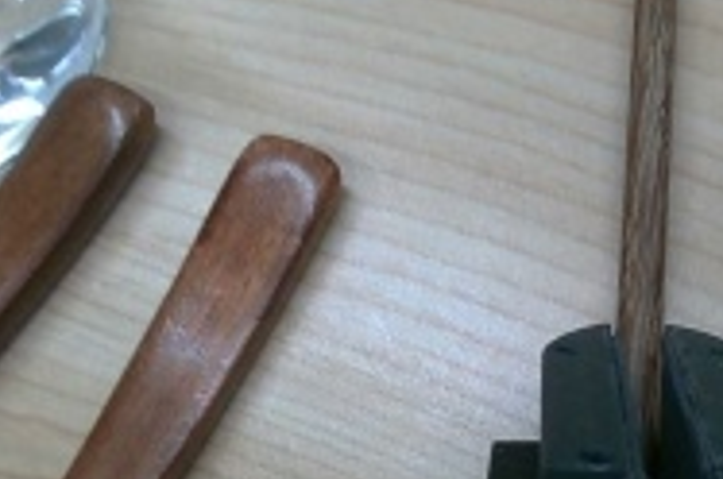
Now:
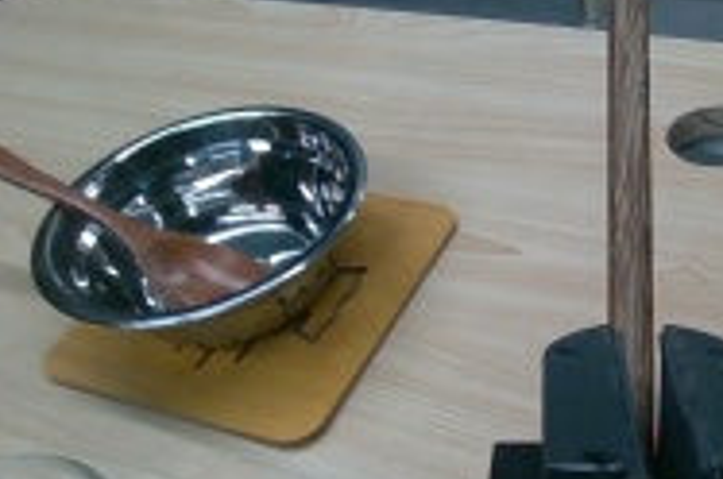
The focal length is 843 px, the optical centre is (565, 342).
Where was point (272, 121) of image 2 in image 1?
out of view
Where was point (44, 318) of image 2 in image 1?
out of view
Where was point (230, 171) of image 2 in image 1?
out of view
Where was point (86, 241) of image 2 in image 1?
out of view
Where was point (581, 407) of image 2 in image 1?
on the gripper
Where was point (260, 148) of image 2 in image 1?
out of view
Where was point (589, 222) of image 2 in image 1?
out of view
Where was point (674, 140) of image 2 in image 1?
out of view
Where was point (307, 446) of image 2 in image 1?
out of view
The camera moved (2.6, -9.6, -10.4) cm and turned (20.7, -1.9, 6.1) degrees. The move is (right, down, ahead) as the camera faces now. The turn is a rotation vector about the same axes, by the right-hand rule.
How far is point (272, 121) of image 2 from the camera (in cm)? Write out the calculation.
Match in image 1: out of view, so can't triangulate
Estimated depth ≈ 37.6 cm
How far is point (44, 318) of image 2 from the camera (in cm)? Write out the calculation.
Match in image 1: out of view, so can't triangulate
Estimated depth ≈ 37.8 cm
